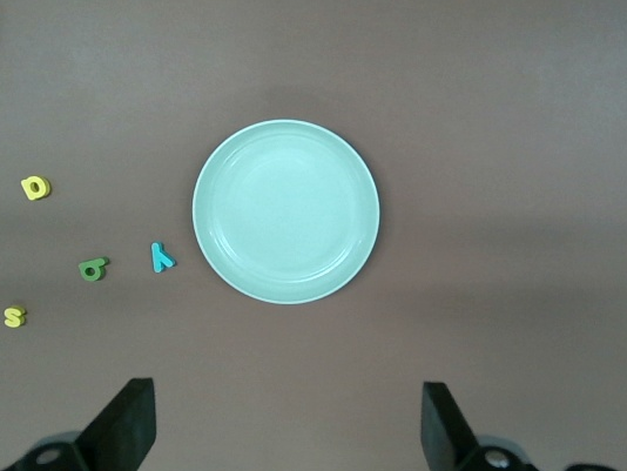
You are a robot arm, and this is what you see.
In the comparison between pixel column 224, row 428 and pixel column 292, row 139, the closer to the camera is pixel column 292, row 139.
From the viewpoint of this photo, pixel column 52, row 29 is 47.5 cm away.
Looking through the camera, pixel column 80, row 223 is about 52.3 cm away.
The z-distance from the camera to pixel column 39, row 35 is 47.7 cm.
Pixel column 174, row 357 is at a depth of 55.7 cm.
